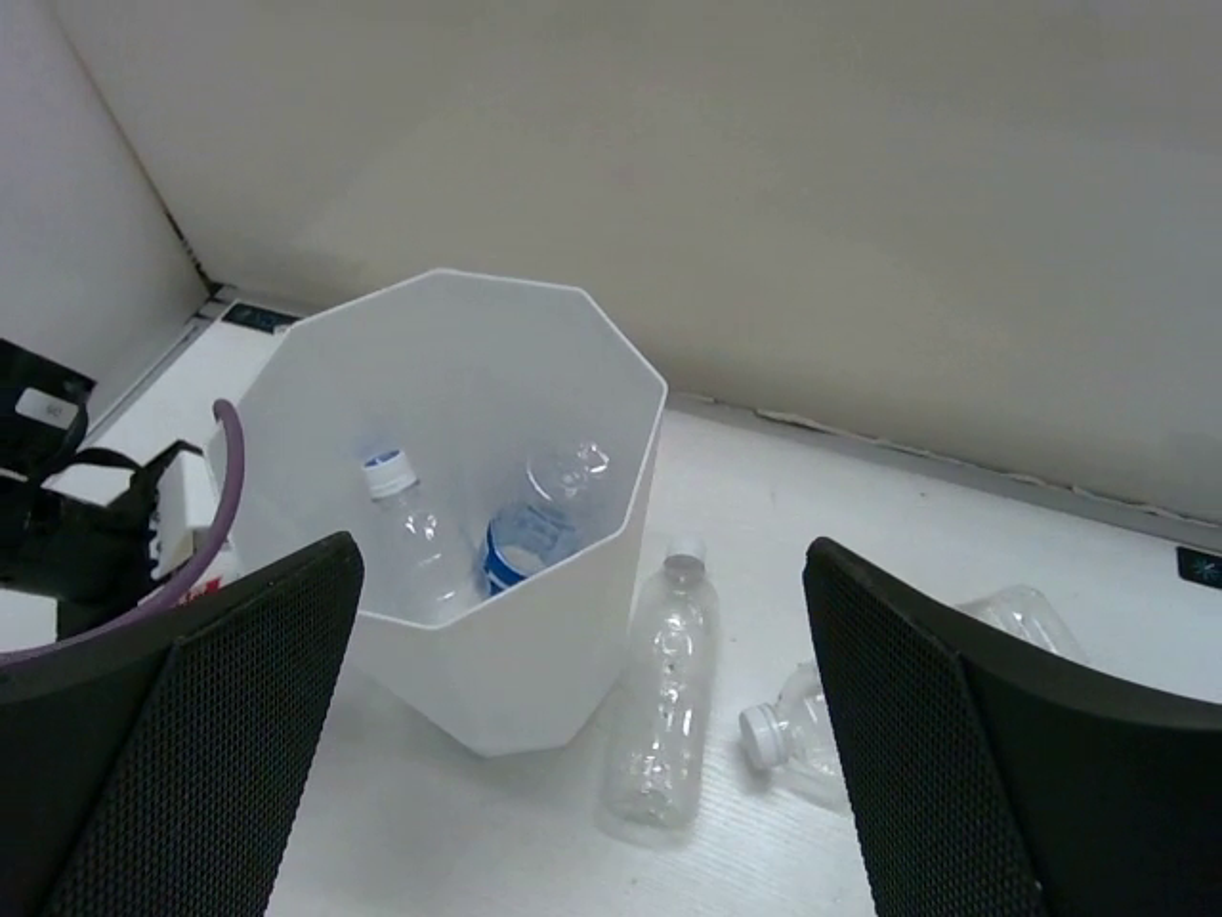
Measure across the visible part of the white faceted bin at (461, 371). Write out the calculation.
Real size ≈ 23.4 cm
Edge pixels: (403, 699), (472, 276)
Apparent size = √((472 - 403)² + (699 - 276)²) = 429 px
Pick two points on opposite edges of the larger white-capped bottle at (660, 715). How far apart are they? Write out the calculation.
Real size ≈ 21.1 cm
Edge pixels: (647, 824), (682, 539)
Apparent size = √((682 - 647)² + (824 - 539)²) = 287 px
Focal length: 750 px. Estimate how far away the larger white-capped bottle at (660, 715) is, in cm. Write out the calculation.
Distance from the camera = focal length · real size / apparent size = 750 · 21.1 / 287 = 55.1 cm
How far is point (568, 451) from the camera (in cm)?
47.6
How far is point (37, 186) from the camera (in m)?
0.702
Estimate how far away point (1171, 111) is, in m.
0.424
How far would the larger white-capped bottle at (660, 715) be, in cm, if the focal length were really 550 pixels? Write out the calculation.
Distance from the camera = focal length · real size / apparent size = 550 · 21.1 / 287 = 40.4 cm
